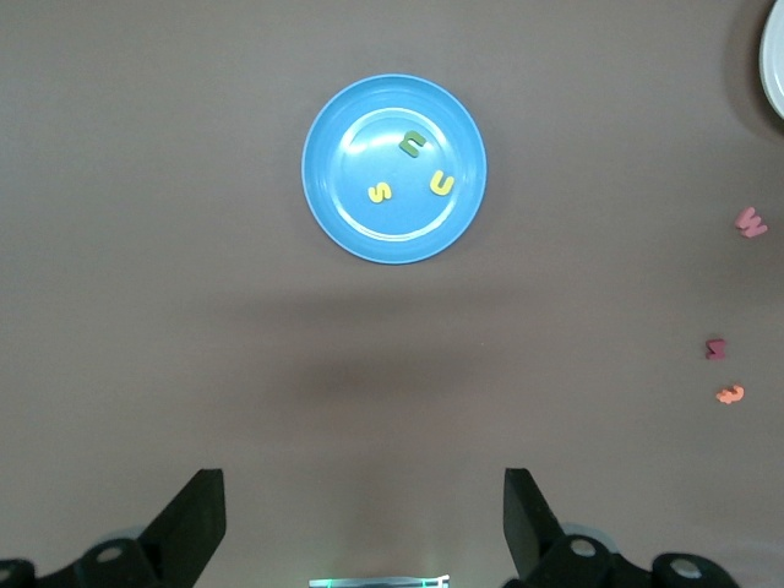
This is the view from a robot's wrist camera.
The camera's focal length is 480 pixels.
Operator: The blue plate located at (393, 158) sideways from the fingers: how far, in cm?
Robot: Lining my fingers up with the blue plate located at (393, 158) takes a sideways move of 0.7 cm right.
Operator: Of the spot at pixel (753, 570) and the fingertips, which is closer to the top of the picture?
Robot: The fingertips are nearer the top of the picture than the spot at pixel (753, 570).
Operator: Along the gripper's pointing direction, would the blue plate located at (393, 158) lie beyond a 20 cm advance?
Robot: Yes.
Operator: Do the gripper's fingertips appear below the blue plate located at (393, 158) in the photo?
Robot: Yes.
